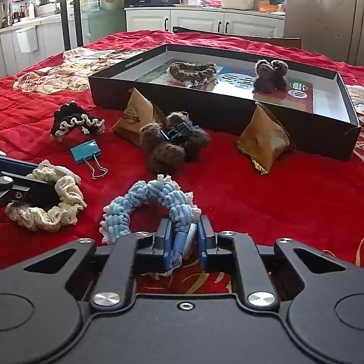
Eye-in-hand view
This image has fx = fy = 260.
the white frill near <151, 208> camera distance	16.9 cm.
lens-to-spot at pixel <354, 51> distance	107.8 cm.
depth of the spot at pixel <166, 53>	45.3 cm.
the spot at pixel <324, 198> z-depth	19.1 cm.
